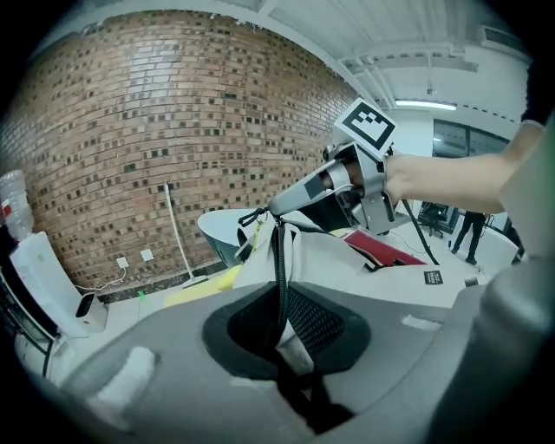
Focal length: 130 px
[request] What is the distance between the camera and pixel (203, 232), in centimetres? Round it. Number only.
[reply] 60
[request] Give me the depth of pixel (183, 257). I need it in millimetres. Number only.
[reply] 875
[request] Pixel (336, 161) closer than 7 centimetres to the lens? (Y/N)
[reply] N.
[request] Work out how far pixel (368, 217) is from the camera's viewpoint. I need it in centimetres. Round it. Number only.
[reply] 14
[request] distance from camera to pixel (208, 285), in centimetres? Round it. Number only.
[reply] 26
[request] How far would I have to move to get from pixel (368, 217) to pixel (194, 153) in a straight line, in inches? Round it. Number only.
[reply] 42
